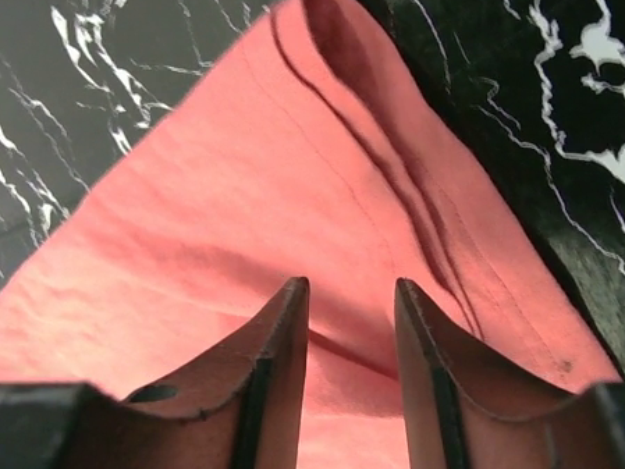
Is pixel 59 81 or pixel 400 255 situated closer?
pixel 400 255

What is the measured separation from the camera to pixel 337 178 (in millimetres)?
169

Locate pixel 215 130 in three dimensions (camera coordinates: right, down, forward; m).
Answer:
(-0.033, -0.036, 0.189)

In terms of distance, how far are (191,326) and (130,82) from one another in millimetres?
117

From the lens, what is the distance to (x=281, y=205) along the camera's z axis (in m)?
0.19

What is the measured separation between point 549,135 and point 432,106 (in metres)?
0.03

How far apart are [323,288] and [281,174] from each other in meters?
0.04

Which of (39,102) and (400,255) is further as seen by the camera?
(39,102)

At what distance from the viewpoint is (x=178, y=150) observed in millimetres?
208

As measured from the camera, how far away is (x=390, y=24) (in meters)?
0.14

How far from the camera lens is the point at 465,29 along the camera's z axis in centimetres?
13.3

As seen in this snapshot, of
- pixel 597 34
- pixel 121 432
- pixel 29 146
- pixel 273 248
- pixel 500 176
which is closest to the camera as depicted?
pixel 121 432

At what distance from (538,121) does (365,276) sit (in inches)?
3.12

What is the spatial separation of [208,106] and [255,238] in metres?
0.05

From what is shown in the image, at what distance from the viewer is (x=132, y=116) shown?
231mm

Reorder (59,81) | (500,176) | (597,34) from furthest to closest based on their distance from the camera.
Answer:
(59,81) → (500,176) → (597,34)

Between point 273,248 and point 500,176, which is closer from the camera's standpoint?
point 500,176

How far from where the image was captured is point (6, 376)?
42.4 centimetres

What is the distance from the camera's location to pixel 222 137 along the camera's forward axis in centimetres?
18.9

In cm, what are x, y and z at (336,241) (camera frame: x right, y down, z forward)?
(0.8, 0.2, 18.6)

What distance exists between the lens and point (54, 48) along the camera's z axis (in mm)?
243

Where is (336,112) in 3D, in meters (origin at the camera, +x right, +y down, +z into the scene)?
(0.007, -0.035, 0.153)

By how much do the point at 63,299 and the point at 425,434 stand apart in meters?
0.31
